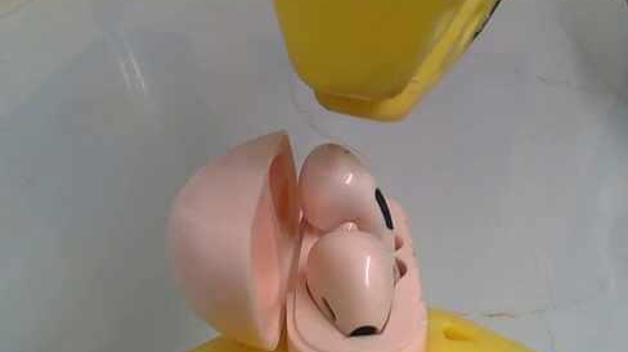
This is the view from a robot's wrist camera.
Depth reading at the seated pink earbud at pixel column 351, row 274 in m? Round it.
=> approximately 0.07 meters
From this vantage point, how far off is the pale pink charging case in m? Round it.
=> approximately 0.07 meters
Does the seated pink earbud at pixel column 351, row 274 have a width larger than 0.028 meters?
=> nope
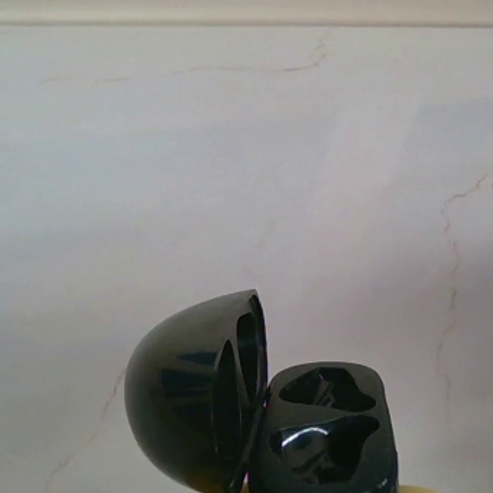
Depth reading at the lid at pixel column 197, row 370 in m? Round it.
=> approximately 0.08 meters
Does the lid at pixel column 197, row 370 have a width larger than 0.01 meters?
=> yep
